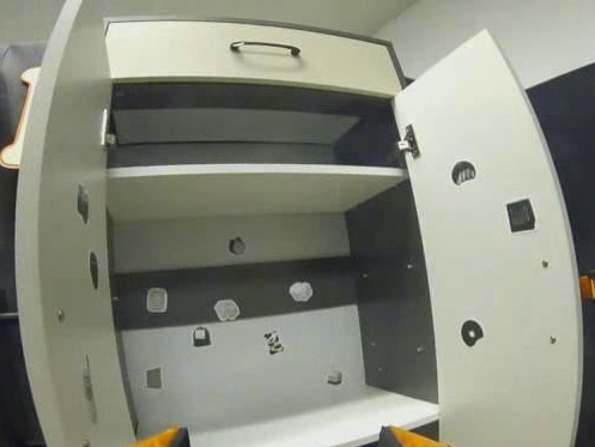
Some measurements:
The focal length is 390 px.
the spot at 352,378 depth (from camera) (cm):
74.8
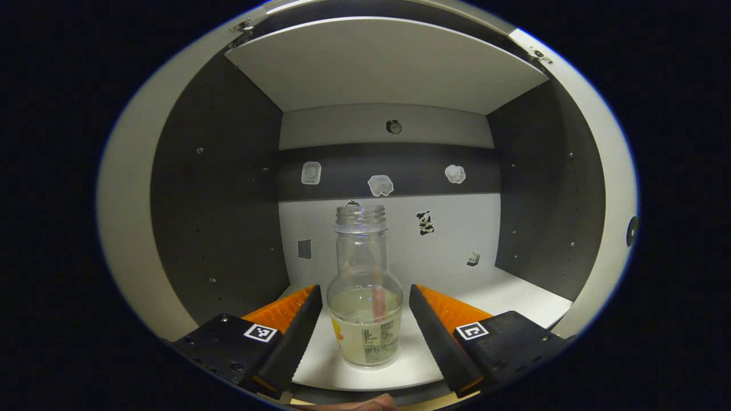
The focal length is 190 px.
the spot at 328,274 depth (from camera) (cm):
33.3
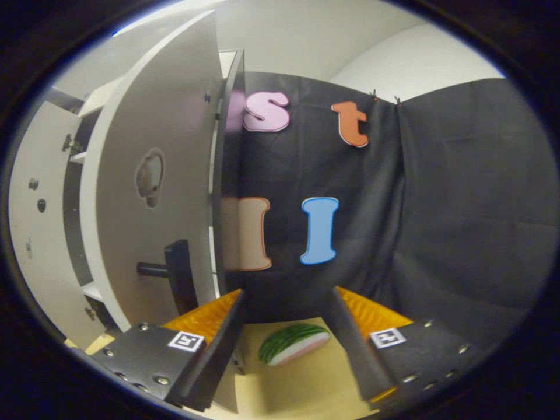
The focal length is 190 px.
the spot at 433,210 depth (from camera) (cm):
63.7
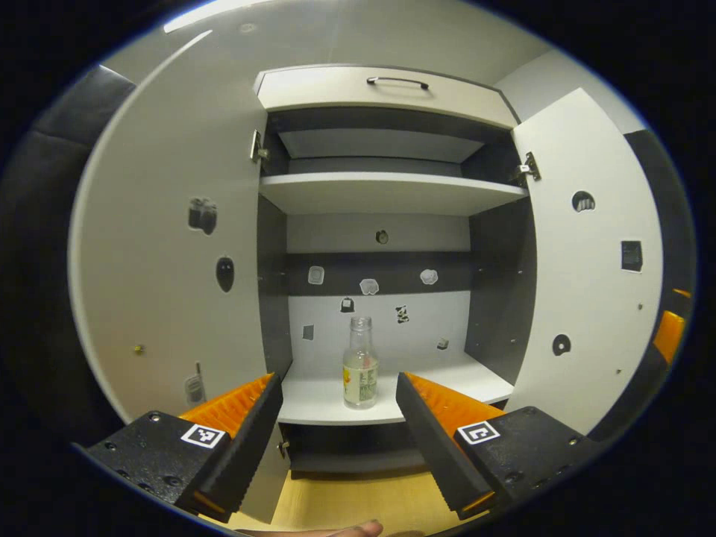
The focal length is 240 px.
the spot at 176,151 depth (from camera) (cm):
11.9
